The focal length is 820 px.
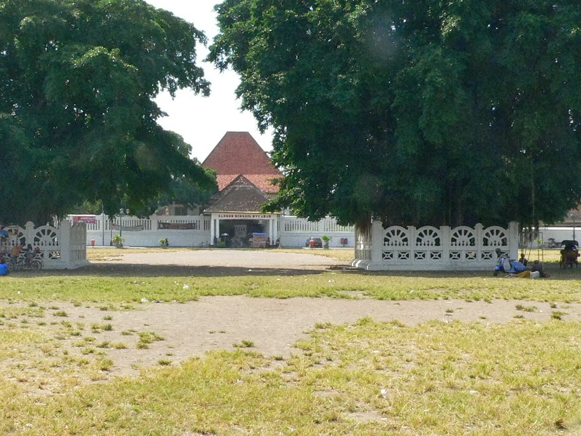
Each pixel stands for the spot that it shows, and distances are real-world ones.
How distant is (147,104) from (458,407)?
79.2 feet

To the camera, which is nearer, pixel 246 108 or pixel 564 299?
pixel 564 299

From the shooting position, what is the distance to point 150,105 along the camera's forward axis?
1154 inches

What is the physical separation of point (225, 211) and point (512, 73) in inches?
1677

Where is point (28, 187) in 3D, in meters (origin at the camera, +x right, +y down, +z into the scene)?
(-8.86, -1.02, 27.41)

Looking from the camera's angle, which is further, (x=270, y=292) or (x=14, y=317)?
(x=270, y=292)

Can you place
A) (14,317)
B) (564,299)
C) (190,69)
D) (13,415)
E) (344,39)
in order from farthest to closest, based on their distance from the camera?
(190,69) → (344,39) → (564,299) → (14,317) → (13,415)

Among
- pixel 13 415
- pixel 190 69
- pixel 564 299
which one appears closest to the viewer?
pixel 13 415

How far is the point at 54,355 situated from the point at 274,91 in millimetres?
18578

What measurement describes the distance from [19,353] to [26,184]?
65.4 ft

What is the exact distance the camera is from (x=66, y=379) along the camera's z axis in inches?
283

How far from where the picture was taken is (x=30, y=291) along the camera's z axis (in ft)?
55.5

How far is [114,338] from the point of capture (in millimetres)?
9893

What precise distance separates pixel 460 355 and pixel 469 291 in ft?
31.4

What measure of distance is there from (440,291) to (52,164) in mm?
13312

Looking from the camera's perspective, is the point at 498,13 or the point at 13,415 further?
the point at 498,13

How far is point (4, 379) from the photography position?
23.4ft

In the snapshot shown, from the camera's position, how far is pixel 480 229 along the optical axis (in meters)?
28.7

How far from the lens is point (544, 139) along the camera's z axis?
2703cm

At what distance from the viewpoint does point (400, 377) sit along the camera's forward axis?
7.52 meters

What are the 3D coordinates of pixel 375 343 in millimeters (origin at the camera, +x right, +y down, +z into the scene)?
(988, 1457, 9667)

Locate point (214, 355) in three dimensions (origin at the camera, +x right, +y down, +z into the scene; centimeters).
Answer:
(-79, 144, 856)

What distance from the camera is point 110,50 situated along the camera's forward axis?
27312mm
